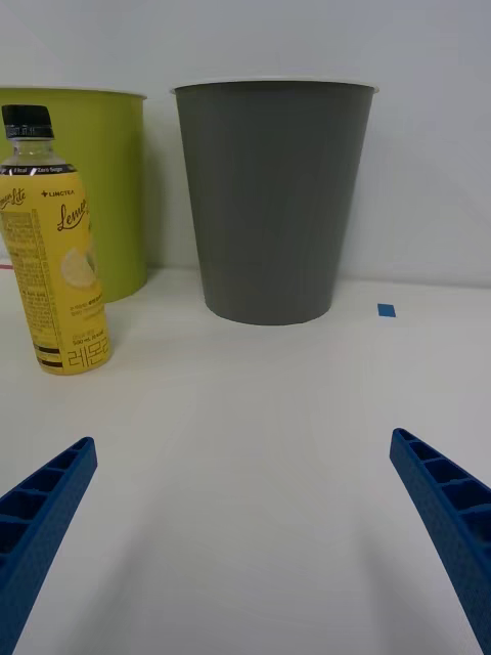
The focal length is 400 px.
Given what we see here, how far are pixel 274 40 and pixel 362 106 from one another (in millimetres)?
181

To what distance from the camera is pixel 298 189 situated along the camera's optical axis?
0.375 meters

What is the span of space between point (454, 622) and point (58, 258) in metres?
0.321

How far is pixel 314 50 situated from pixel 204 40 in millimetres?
133

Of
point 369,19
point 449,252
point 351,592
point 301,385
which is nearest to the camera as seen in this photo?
point 351,592

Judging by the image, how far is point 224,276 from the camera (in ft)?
1.424

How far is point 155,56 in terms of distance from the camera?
49.2 cm

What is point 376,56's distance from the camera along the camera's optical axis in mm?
459

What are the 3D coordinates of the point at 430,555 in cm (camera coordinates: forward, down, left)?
(20.4, 11.7, -9.6)

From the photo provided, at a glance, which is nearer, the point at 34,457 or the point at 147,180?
the point at 34,457

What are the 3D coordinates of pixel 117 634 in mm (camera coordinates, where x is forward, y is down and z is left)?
(171, 132, 55)

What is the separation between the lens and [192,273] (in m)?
0.605

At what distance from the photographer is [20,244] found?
0.961 ft

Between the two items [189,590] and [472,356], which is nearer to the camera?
[189,590]

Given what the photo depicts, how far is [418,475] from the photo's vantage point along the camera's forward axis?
0.123 metres

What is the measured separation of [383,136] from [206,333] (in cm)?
33.1

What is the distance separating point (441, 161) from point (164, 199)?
0.372 metres

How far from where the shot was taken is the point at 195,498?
0.235 m

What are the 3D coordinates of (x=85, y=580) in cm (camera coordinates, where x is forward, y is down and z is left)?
(19.2, 12.2, 7.7)

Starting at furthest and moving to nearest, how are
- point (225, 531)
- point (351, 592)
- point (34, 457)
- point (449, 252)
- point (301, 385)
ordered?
point (449, 252), point (301, 385), point (34, 457), point (225, 531), point (351, 592)

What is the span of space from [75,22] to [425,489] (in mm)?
619

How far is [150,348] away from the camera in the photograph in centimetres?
39.8

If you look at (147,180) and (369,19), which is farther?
(147,180)
